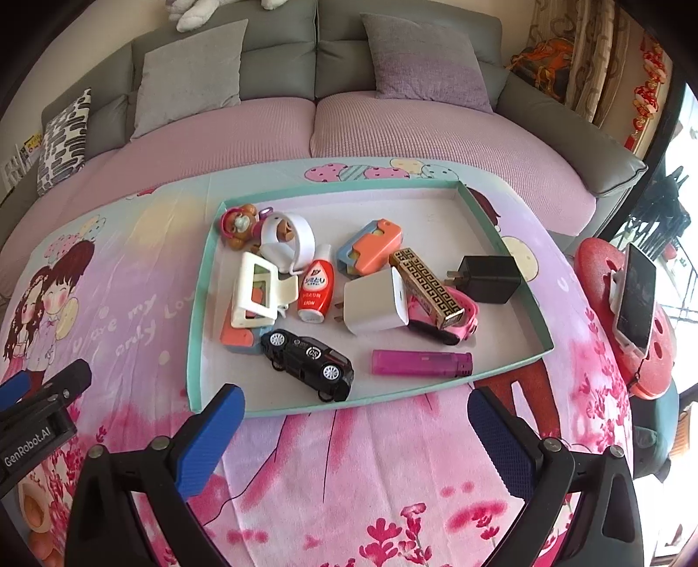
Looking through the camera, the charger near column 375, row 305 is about 19 centimetres away.
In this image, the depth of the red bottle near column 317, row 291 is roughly 21 centimetres.
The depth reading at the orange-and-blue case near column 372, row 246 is 24 centimetres.
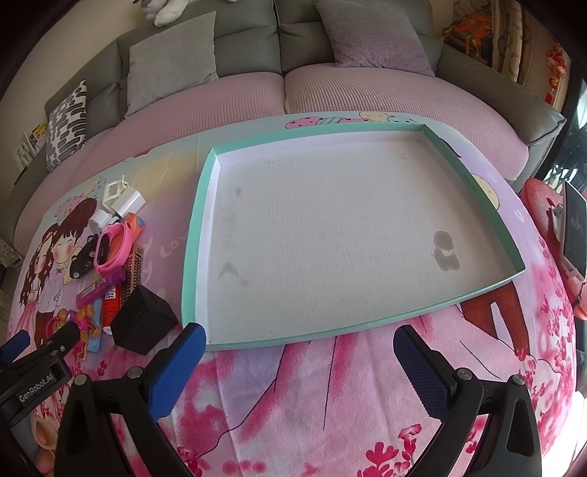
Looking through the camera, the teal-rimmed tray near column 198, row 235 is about 19 centimetres away.
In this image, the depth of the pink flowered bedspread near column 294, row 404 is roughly 14 centimetres.
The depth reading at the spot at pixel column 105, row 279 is 17 centimetres.
